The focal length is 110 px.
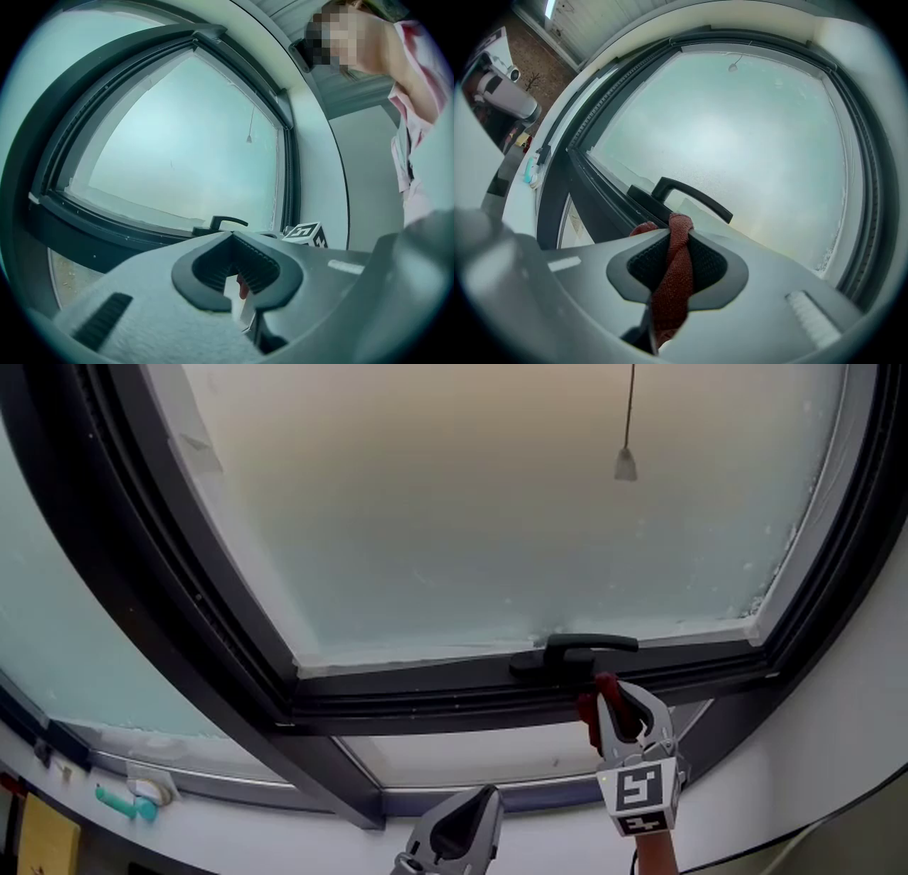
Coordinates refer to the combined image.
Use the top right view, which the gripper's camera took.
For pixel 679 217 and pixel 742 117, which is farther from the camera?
pixel 742 117

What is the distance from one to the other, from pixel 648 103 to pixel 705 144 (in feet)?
0.870

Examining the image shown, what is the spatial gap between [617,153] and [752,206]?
0.355 m

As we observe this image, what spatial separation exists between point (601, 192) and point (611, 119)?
365 millimetres

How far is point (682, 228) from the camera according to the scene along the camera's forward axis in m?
0.099

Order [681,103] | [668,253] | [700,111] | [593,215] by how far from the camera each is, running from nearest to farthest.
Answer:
1. [668,253]
2. [593,215]
3. [700,111]
4. [681,103]

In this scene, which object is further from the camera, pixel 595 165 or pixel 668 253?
pixel 595 165

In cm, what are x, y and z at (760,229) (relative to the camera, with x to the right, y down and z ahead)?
(12.9, 8.2, 14.0)

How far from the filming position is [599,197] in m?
0.147

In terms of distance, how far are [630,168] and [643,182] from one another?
0.190 feet

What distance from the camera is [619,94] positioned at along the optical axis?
33.3 centimetres

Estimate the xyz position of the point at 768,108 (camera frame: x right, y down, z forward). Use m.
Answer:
(0.211, -0.169, 0.189)

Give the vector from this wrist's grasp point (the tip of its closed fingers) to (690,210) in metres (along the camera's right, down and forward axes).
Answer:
(0.023, 0.003, 0.074)

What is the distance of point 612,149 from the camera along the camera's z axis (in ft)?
0.988

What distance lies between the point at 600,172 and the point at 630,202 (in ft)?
0.427

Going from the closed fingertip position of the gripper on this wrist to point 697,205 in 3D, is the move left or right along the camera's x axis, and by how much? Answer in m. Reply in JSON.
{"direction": "right", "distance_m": 0.035}

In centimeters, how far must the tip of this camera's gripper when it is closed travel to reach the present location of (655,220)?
5.0

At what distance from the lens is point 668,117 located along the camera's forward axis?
0.263m

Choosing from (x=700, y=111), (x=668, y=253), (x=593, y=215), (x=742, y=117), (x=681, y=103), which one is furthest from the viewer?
(x=681, y=103)

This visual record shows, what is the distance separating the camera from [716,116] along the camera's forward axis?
0.221 metres

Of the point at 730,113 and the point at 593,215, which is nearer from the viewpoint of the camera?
the point at 593,215

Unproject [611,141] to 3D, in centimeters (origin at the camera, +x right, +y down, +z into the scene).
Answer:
(-23.4, -12.3, 31.6)

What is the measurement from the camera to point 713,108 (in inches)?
9.05

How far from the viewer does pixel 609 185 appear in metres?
0.177

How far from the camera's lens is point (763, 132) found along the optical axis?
0.180 metres

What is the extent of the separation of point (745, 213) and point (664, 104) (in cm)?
34.5

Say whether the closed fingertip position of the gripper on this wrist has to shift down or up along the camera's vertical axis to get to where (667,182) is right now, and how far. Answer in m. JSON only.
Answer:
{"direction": "up", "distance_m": 0.048}
